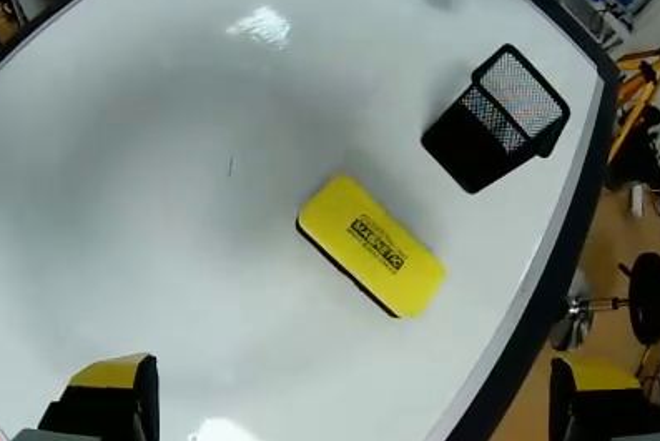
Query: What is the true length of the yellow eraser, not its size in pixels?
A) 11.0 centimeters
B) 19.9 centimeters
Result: A)
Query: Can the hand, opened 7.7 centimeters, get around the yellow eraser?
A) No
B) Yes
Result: B)
